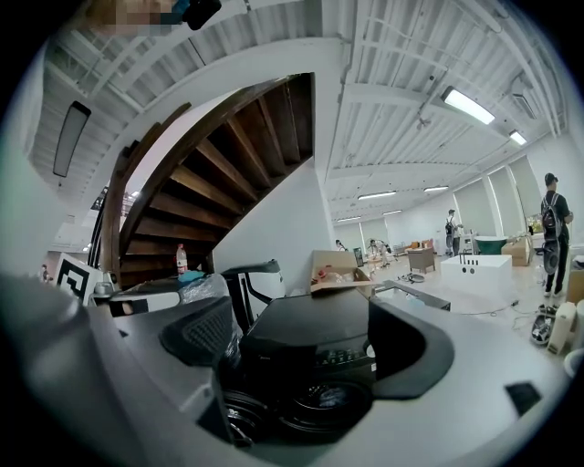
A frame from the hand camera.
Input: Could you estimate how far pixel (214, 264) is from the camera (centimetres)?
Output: 186.5cm
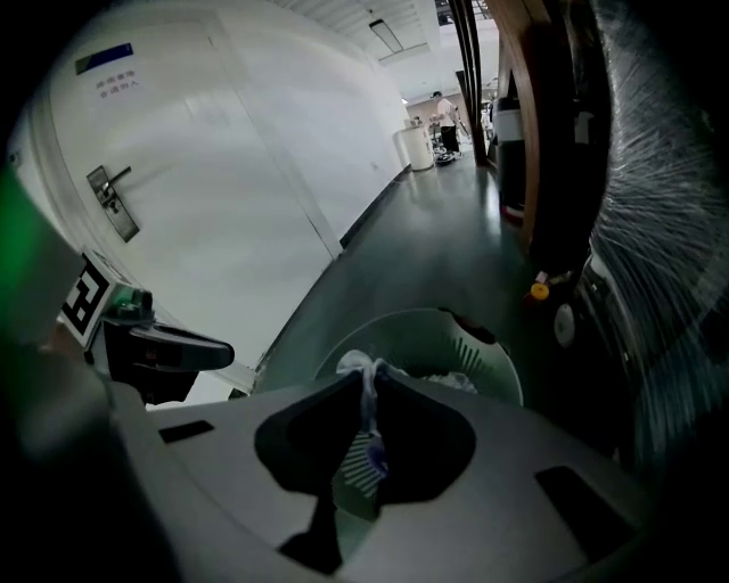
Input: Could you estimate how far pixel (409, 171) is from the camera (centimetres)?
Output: 267.2cm
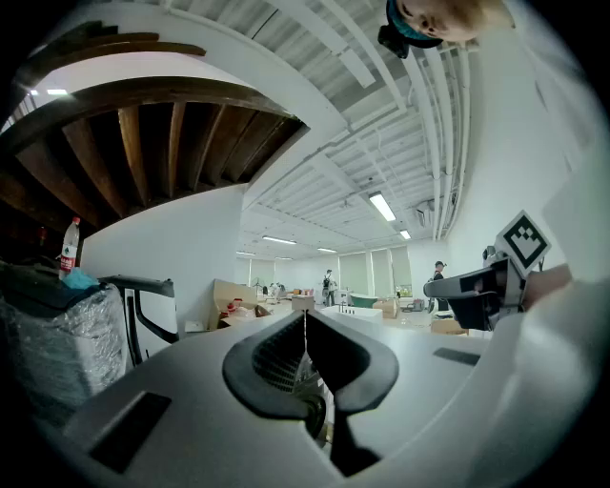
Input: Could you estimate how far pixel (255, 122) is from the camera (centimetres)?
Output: 95.6cm
